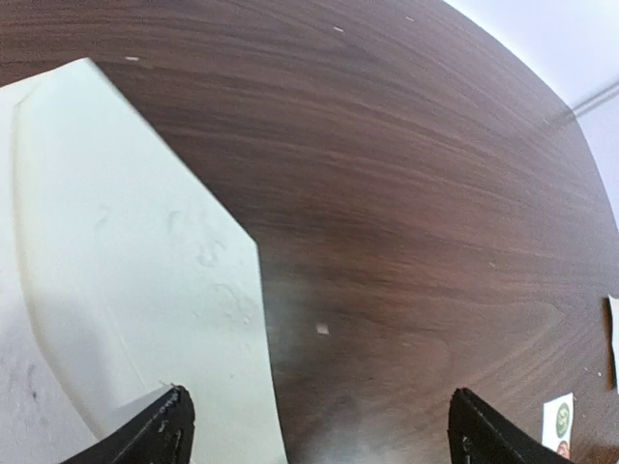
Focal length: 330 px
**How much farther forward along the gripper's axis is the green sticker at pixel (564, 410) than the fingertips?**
0.064 metres

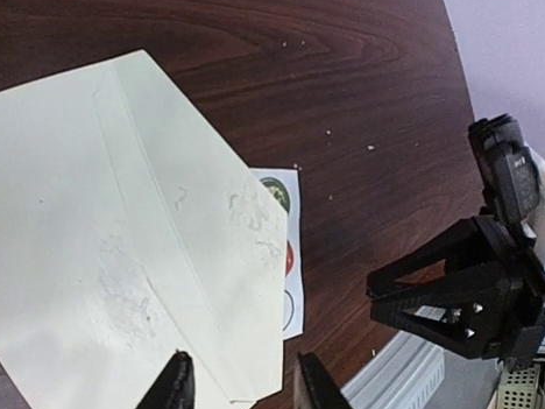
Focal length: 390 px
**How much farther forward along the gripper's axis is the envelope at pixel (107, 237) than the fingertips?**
0.085 metres

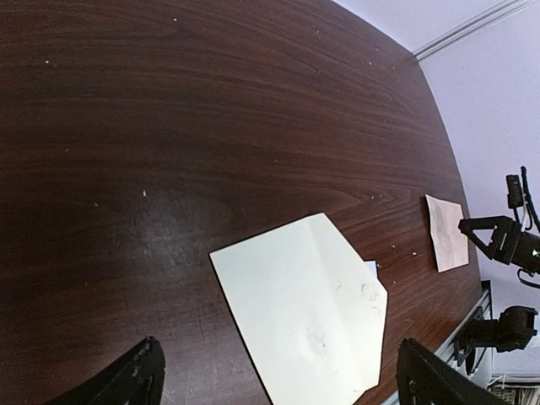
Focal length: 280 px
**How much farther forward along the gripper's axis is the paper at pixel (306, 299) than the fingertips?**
0.141 metres

